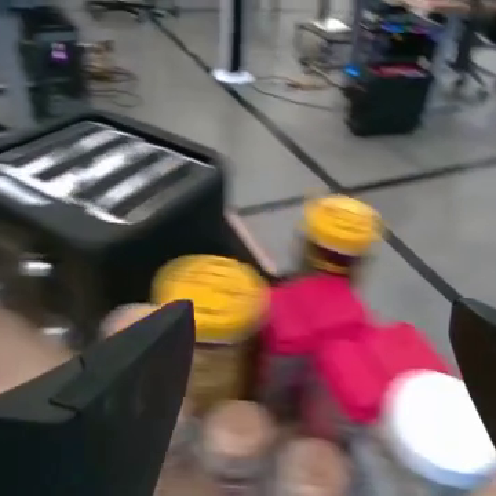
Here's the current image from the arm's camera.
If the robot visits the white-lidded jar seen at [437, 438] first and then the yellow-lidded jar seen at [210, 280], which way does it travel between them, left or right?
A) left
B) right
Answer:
A) left
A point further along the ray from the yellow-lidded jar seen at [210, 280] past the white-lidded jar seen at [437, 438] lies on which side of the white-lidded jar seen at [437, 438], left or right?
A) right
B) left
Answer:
A) right
